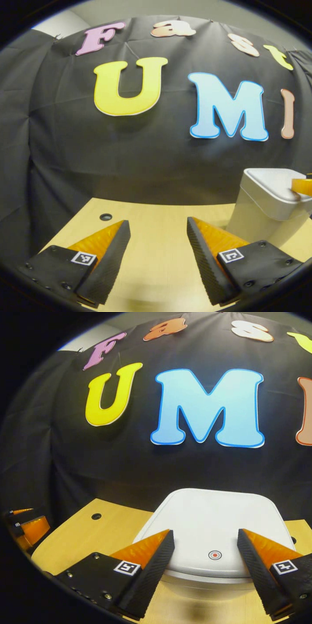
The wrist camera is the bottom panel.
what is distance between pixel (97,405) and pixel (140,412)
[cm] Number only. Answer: 19
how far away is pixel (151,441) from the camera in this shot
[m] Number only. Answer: 0.44
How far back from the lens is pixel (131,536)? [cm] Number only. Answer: 46
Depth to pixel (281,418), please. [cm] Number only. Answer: 28
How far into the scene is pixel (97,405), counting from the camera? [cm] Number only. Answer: 47
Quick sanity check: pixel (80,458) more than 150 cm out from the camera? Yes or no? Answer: No
